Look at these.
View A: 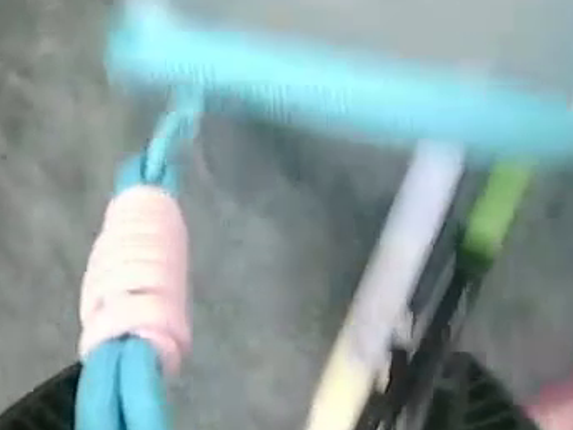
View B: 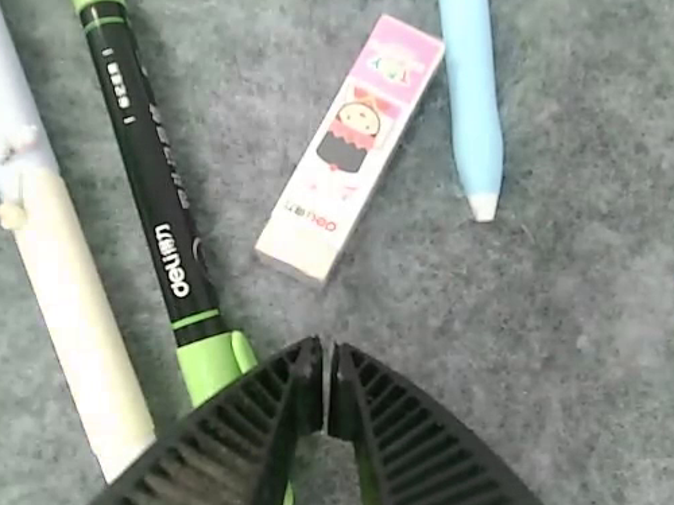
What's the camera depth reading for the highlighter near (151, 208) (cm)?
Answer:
12.8 centimeters.
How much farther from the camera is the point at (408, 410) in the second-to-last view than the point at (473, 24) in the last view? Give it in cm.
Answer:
5.9 centimeters.
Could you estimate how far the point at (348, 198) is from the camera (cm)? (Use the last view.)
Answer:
12.6 centimeters.
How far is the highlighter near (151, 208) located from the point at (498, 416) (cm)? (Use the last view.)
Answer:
8.9 centimeters.
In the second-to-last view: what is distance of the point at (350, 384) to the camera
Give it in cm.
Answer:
19.1 centimeters.
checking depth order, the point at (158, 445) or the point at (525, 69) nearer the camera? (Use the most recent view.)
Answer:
The point at (158, 445).
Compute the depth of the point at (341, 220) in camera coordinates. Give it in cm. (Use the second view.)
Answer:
12.5 centimeters.
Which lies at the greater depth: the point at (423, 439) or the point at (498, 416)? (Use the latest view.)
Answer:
The point at (498, 416).
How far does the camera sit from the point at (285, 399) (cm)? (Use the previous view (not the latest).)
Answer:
20.0 centimeters.
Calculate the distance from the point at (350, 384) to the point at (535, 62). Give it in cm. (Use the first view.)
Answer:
9.3 centimeters.
